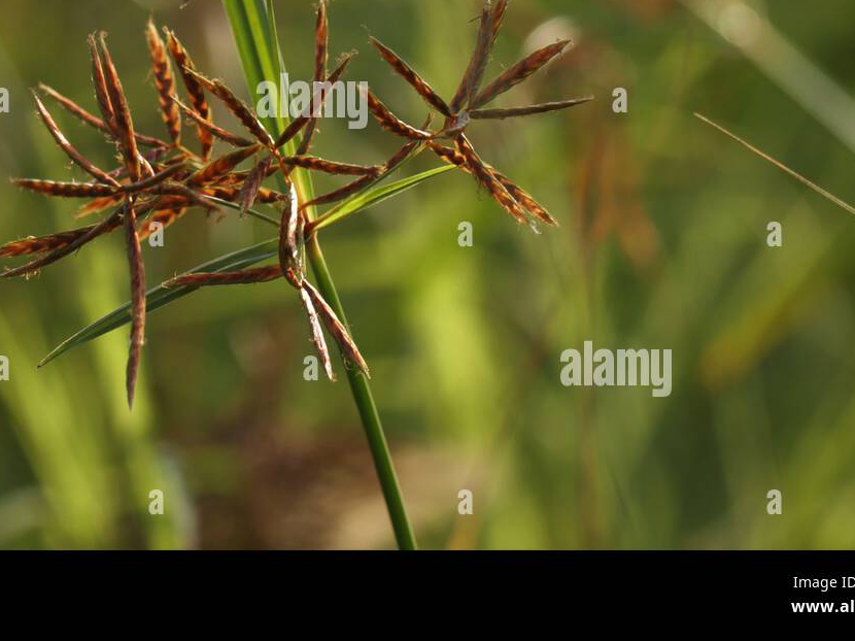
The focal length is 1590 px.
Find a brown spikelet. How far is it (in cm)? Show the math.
Pixel: (136, 297)
Edge pixels: (128, 197), (133, 404)
Apparent size = sqrt((133 - 128)**2 + (404 - 197)**2) = 207 px
True size ~ 1.9 cm
Depth = focal length * true size / apparent size = 1590 * 1.9 / 207 = 14.6 cm
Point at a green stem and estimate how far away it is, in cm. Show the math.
Pixel: (366, 410)
Edge pixels: (312, 236), (409, 547)
Apparent size = sqrt((409 - 312)**2 + (547 - 236)**2) = 326 px
True size ~ 3.2 cm
Depth = focal length * true size / apparent size = 1590 * 3.2 / 326 = 15.6 cm
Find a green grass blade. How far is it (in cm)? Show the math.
Pixel: (164, 295)
Edge pixels: (38, 365), (273, 241)
Apparent size = sqrt((273 - 38)**2 + (365 - 241)**2) = 266 px
True size ~ 2.7 cm
Depth = focal length * true size / apparent size = 1590 * 2.7 / 266 = 16.1 cm
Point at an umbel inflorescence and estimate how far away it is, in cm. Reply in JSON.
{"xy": [258, 165], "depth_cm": 14.9}
